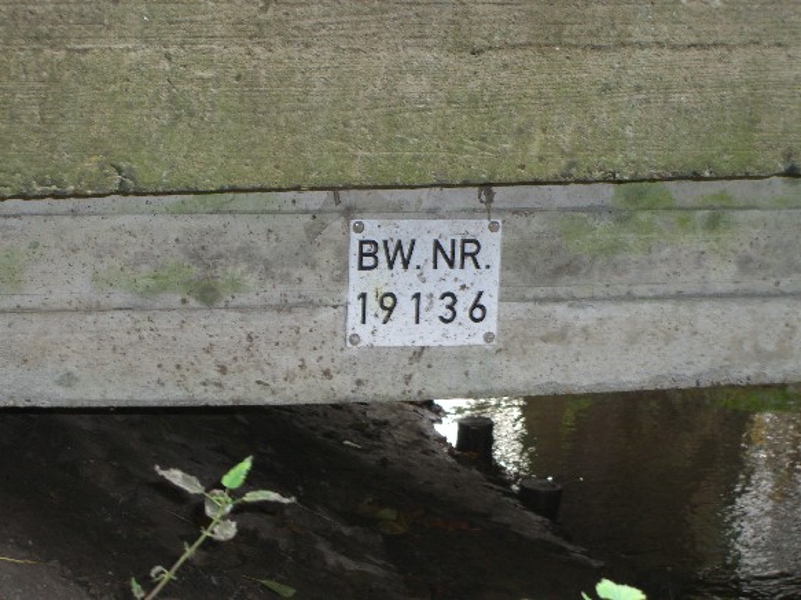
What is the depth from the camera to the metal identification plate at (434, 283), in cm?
296.4
